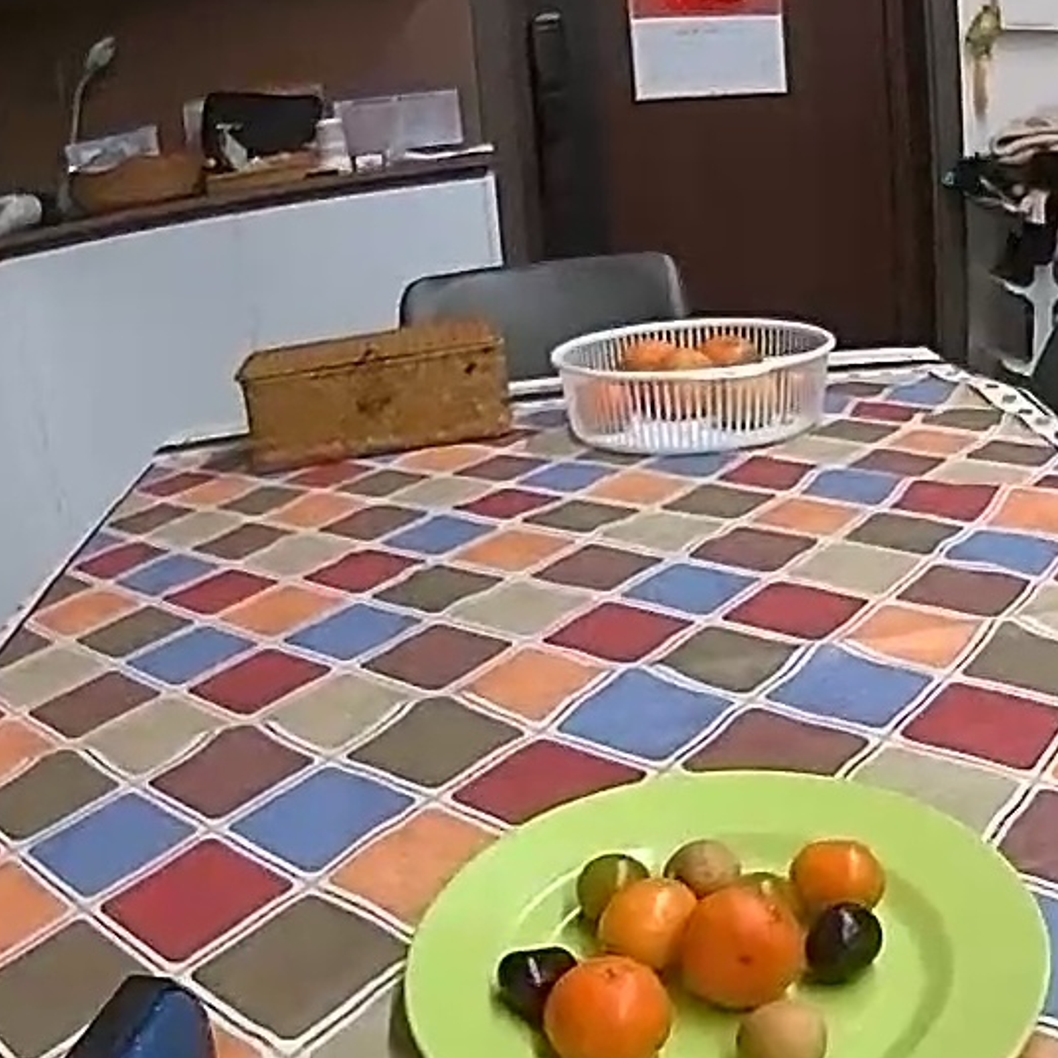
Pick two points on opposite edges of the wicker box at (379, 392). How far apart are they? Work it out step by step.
Real span ≈ 25.1 cm
Opposite edges: (247, 413), (505, 373)
Span in pixels = √((505 - 247)² + (413 - 373)²) = 261 px
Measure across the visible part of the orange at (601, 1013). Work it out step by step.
Real span ≈ 3.8 cm
Opposite edges: (555, 988), (661, 1046)
Span in pixels = √((661 - 555)² + (1046 - 988)²) = 121 px
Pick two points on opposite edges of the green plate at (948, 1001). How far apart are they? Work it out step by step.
Real span ≈ 21.7 cm
Opposite edges: (406, 979), (1047, 979)
Span in pixels = 1047 - 406 = 641 px
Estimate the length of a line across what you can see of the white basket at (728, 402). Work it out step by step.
Real span ≈ 23.4 cm
Opposite edges: (565, 389), (824, 383)
Span in pixels = √((824 - 565)² + (389 - 383)²) = 259 px
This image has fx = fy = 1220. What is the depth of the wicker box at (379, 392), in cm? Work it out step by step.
Distance from the camera = focal length · real span / span in pixels = 1220 · 25.1 / 261 = 117.3 cm
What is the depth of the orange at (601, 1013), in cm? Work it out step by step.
Distance from the camera = focal length · real span / span in pixels = 1220 · 3.8 / 121 = 38.3 cm
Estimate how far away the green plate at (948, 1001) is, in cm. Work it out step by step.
Distance from the camera = focal length · real span / span in pixels = 1220 · 21.7 / 641 = 41.3 cm
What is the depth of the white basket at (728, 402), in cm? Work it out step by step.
Distance from the camera = focal length · real span / span in pixels = 1220 · 23.4 / 259 = 110.2 cm
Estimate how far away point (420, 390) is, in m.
1.114
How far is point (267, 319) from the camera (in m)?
2.037
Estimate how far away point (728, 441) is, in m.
1.049
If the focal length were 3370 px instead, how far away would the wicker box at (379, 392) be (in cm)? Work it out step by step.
Distance from the camera = focal length · real span / span in pixels = 3370 · 25.1 / 261 = 324.1 cm
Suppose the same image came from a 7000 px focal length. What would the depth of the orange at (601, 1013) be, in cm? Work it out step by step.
Distance from the camera = focal length · real span / span in pixels = 7000 · 3.8 / 121 = 219.8 cm
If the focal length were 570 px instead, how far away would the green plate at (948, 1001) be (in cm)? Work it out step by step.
Distance from the camera = focal length · real span / span in pixels = 570 · 21.7 / 641 = 19.3 cm
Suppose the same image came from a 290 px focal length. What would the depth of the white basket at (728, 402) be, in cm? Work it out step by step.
Distance from the camera = focal length · real span / span in pixels = 290 · 23.4 / 259 = 26.2 cm
